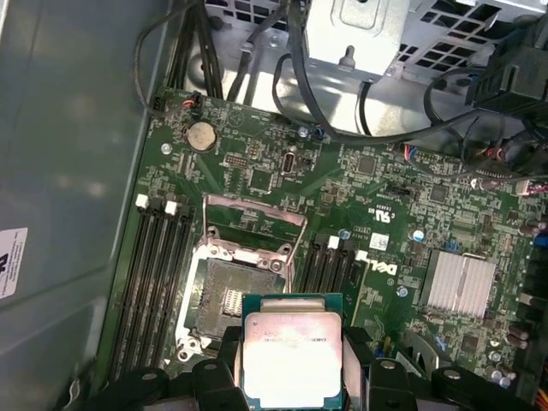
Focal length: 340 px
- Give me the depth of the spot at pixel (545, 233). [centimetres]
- approximately 25.6cm
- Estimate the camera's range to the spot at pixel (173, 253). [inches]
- approximately 9.9in
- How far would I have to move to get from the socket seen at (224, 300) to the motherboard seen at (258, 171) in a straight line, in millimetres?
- approximately 98mm
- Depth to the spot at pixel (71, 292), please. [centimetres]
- approximately 19.9cm
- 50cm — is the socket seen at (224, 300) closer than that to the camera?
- yes
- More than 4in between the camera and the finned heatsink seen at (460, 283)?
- yes
